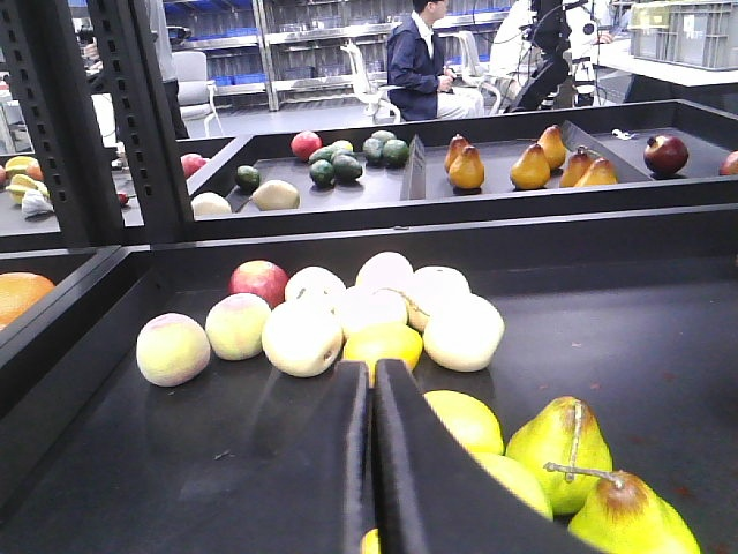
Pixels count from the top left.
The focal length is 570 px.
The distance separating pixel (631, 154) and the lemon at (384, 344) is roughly 100.8 centimeters.
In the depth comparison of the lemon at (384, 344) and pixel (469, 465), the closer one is pixel (469, 465).
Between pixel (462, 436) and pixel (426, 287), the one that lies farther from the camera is pixel (426, 287).
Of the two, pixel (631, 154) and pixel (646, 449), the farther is pixel (631, 154).
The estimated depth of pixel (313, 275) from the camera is 70.4 centimeters.
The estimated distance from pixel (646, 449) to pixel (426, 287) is 27.4 centimeters.
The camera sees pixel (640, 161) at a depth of 127.2 centimeters.
